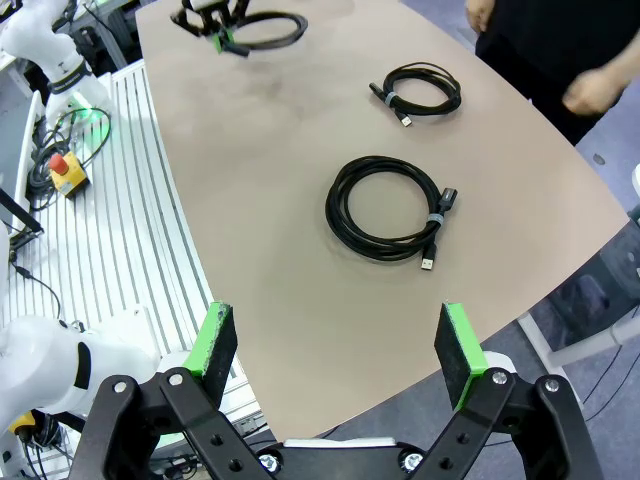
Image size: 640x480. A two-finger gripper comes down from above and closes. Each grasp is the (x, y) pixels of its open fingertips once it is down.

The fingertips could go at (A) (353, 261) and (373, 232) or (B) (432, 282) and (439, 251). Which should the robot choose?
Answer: A

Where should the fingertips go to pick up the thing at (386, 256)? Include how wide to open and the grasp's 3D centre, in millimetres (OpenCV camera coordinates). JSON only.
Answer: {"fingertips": [[419, 219], [447, 229]], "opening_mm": 38, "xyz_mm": [140, -30, 437]}

